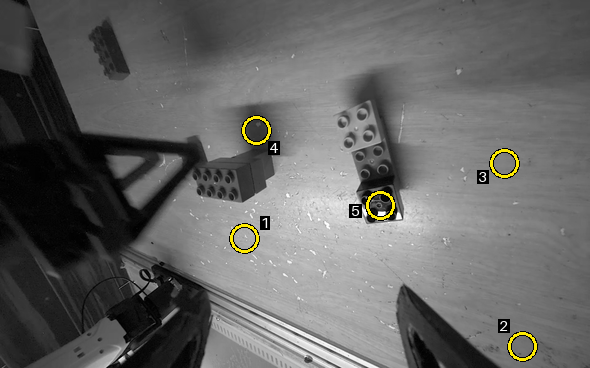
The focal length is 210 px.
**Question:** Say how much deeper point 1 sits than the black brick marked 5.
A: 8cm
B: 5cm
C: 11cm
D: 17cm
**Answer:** D

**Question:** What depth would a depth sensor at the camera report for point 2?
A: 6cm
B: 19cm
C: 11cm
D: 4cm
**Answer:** B

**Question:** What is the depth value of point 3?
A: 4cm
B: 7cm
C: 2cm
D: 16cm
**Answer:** D

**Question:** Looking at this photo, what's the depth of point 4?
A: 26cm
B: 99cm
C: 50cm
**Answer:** A

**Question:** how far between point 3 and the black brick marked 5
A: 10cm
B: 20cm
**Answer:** A

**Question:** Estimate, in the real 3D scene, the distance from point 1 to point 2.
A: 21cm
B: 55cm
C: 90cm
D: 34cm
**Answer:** D

